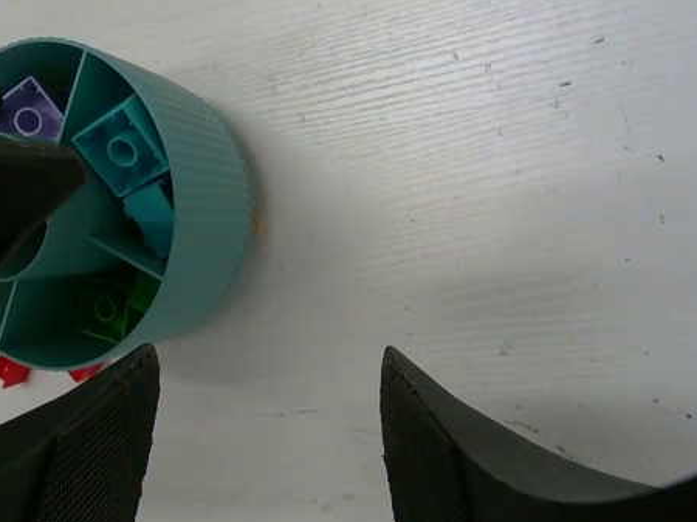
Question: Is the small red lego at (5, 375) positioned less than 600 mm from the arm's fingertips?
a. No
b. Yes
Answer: b

